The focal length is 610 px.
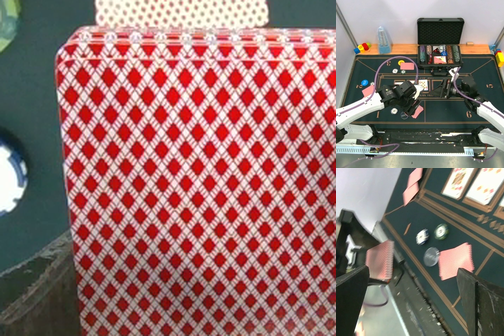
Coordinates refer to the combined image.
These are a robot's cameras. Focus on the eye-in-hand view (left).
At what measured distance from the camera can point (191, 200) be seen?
10.5 cm

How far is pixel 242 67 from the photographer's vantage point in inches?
3.70

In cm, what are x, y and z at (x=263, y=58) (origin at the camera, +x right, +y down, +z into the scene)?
(1.5, -1.7, 9.3)

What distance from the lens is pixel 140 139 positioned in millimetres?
100

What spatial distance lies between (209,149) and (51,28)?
7.09 inches

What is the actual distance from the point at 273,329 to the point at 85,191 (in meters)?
0.04

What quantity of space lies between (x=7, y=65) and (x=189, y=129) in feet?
0.62

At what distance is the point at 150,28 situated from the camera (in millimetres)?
98

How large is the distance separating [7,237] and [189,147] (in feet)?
0.74

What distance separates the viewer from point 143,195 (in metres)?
0.10

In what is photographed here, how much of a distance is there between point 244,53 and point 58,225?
0.742ft

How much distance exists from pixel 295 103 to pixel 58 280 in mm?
47

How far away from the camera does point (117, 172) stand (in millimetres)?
103

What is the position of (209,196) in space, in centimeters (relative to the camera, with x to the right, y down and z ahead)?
(0.7, 0.5, 10.4)

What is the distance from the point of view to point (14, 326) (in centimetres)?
8.3

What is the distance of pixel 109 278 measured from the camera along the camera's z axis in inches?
4.40

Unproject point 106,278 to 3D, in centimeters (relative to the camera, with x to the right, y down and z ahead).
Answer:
(-1.0, 2.0, 11.2)

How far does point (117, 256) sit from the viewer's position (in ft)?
0.36
